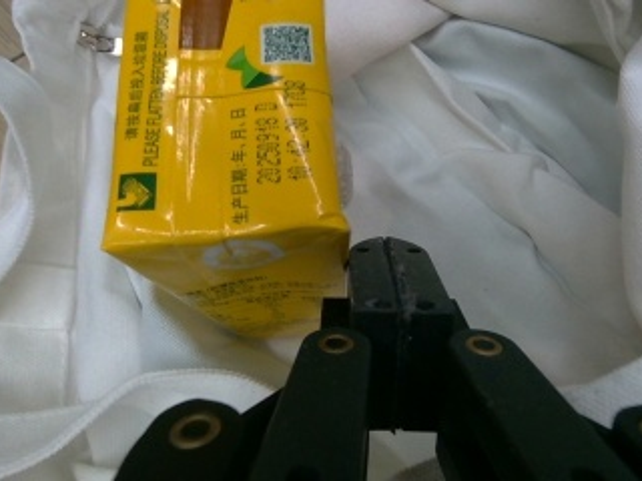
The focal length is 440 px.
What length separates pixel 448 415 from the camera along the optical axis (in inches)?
2.83

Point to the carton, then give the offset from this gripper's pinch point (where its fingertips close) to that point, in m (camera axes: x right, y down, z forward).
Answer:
(221, 151), offset (-0.036, -0.028, -0.015)

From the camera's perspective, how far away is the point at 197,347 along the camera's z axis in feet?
0.42

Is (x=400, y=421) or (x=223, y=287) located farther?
(x=223, y=287)

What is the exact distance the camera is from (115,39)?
0.616 feet

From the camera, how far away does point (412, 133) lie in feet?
0.64

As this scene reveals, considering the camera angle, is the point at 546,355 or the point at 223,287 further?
the point at 546,355

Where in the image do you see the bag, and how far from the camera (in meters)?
[536, 171], 0.174 meters

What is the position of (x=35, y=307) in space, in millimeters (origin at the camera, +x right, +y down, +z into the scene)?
(-101, 24, 157)

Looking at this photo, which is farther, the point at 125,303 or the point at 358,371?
the point at 125,303

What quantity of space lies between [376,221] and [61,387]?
129 mm

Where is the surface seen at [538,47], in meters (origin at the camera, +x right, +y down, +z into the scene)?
(0.084, -0.075, 0.164)

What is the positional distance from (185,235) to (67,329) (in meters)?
0.10

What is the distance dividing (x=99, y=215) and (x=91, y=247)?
1.1 centimetres

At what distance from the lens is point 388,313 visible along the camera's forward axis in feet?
0.25

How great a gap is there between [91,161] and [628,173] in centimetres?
17.5

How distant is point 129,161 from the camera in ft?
0.32

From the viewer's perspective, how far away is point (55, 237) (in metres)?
0.17

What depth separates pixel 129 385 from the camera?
115 mm
